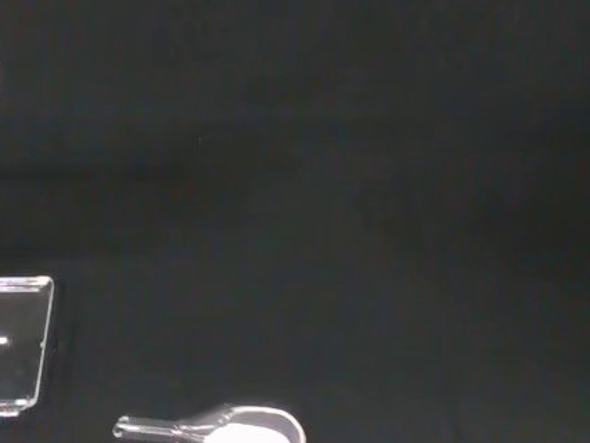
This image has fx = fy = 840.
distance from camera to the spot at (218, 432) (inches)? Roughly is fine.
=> It's 19in away.
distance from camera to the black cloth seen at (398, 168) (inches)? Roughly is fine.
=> It's 26in away.
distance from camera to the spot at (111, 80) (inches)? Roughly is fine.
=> It's 28in away.
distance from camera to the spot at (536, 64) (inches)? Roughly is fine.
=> It's 30in away.
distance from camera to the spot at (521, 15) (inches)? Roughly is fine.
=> It's 32in away.
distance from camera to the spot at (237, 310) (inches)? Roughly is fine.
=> It's 21in away.
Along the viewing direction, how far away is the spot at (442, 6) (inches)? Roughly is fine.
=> Looks like 32in.
